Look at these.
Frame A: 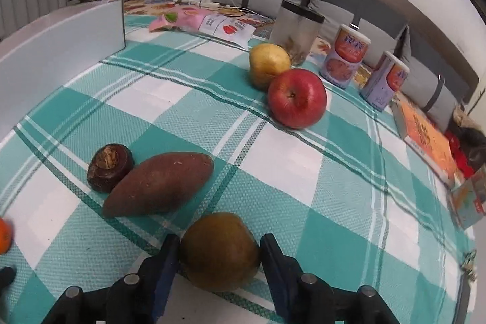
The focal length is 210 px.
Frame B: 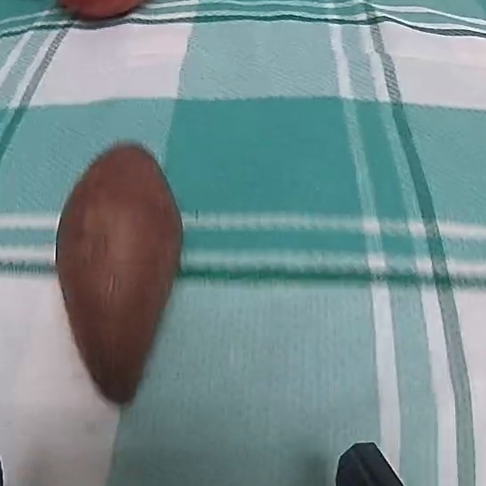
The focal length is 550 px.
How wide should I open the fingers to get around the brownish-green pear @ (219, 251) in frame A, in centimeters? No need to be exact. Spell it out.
four centimetres

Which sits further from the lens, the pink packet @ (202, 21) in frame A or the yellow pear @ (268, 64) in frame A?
the pink packet

